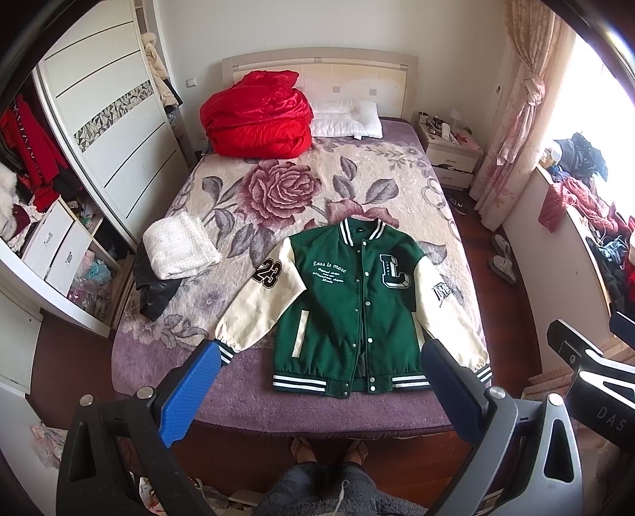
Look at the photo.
If I'm looking through this camera, how far away is point 241,108 in cm? Leave out the unit. 114.5
is point 334,286 behind point 341,175 depth-wise
Write 1 for yes and 0 for no. 0
How far does point 362,289 lie from the point of view of this shot in cm? Leave out the unit. 89.2
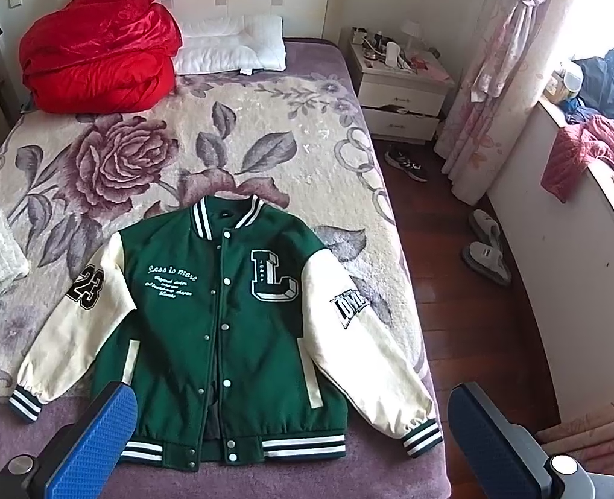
If I'm looking through this camera, how far away is point 362,92 in cm? Leave out the unit. 183.8
is point 180,242 behind point 316,341 depth-wise
Write 1 for yes and 0 for no. 1
How far does point 329,242 lie from the point of view of this shot in cm? Leave out the unit. 104.5
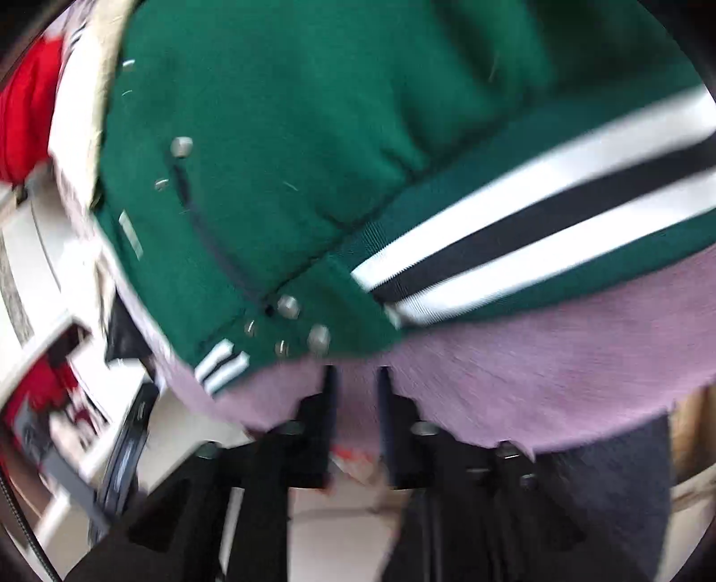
If I'm looking through this camera, how far away is point 482,364 in cm? Leave out the unit. 13.1
is point 240,453 behind point 447,341 depth-wise
Write 1 for yes and 0 for no. 0
How far does point 387,251 lie from the point of view of this shot in cm? Leave out the unit. 11.7
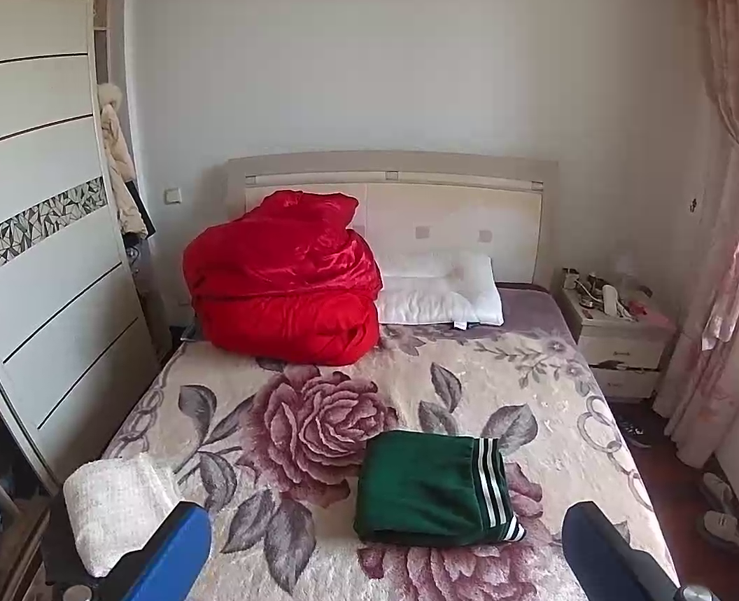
If I'm looking through this camera, how far away is point 78,344 in cm? Leave out the unit. 151.4
is point 176,155 behind point 43,274 depth-wise
Write 1 for yes and 0 for no. 1
How far does point 277,382 lie from the point of view of this shot in cm? Leave out the unit. 131.9
